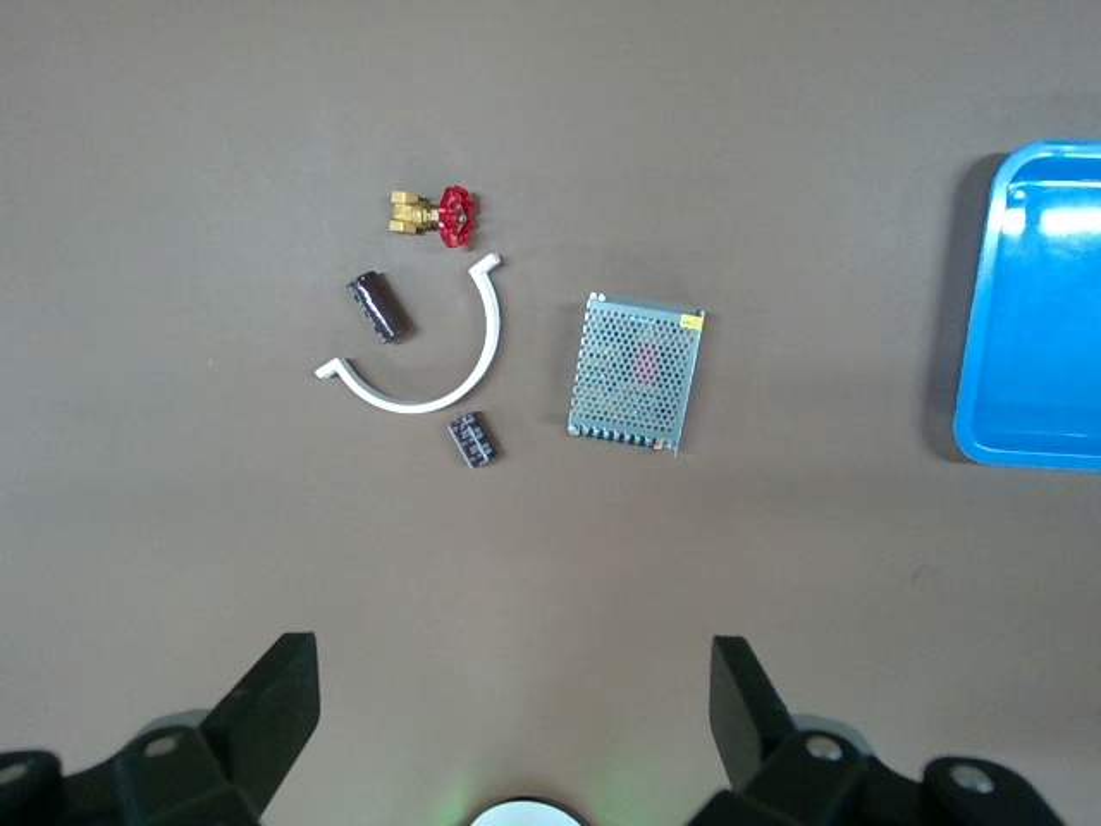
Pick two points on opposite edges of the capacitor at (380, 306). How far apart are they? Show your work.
True size ≈ 6.3 cm
Edge pixels: (359, 275), (400, 336)
Size in the image = √((400 − 359)² + (336 − 275)²) = 73 px
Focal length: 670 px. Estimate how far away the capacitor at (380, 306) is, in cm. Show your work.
Depth = focal length × true size ÷ size in the image = 670 × 6.3 ÷ 73 = 57.8 cm
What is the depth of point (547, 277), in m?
0.600
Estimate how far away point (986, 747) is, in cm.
65.0
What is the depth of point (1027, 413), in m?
0.583
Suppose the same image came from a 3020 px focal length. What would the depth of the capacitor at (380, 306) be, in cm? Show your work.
Depth = focal length × true size ÷ size in the image = 3020 × 6.3 ÷ 73 = 260.6 cm
